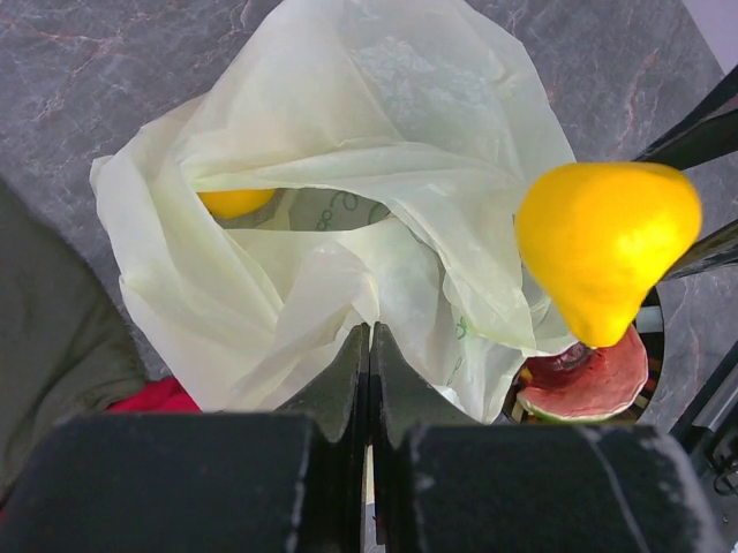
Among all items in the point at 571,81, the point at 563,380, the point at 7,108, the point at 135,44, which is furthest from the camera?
the point at 571,81

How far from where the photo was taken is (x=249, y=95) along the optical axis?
0.263m

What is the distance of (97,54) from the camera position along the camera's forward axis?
33.7cm

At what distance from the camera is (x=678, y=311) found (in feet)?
1.668

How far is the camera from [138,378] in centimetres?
31.1

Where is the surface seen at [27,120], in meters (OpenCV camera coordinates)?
(-0.248, -0.113, 0.318)

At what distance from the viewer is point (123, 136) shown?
33.8 cm

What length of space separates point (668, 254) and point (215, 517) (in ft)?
0.613

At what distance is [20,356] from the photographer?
0.282 m

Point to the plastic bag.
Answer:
(381, 127)

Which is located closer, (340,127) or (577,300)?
(577,300)

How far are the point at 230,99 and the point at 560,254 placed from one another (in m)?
0.199

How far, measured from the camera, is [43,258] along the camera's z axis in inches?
11.80

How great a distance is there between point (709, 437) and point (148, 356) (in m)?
0.583

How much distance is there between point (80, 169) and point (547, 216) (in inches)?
12.73

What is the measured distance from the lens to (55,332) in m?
0.294

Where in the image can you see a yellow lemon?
[236, 203]

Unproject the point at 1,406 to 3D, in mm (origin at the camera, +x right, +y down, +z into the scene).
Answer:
(-226, 78, 271)

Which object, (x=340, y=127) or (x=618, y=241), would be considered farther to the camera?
(x=340, y=127)
